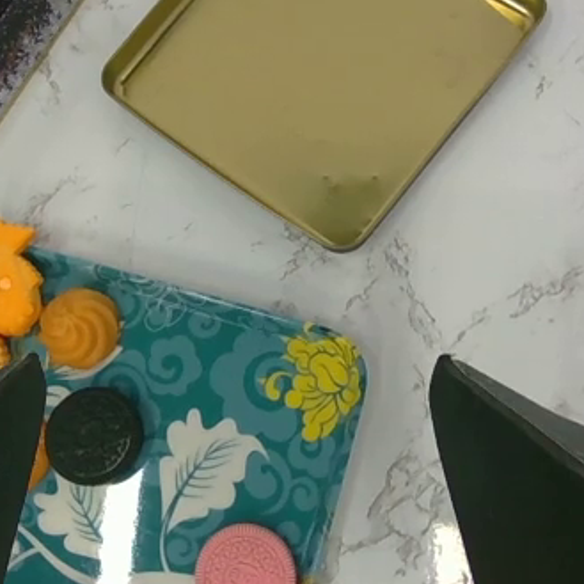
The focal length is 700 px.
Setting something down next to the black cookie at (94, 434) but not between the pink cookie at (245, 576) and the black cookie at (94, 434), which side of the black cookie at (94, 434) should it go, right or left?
Left
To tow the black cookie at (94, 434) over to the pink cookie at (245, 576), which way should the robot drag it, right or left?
Right
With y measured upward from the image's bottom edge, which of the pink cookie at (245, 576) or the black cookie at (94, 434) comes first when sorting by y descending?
The black cookie
